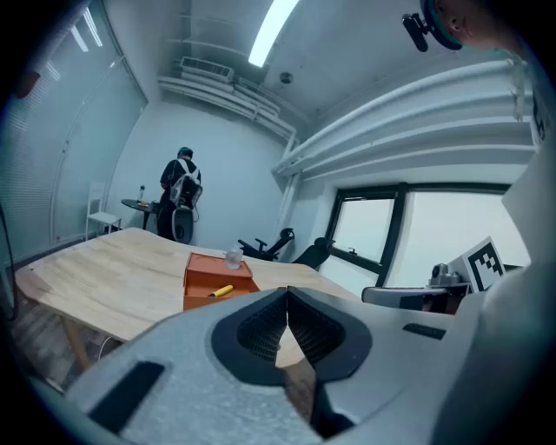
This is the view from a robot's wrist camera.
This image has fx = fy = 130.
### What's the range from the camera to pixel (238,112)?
6.0 feet

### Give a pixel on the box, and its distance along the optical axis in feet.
(205,275), 1.3 feet

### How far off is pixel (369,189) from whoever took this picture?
4.7 feet

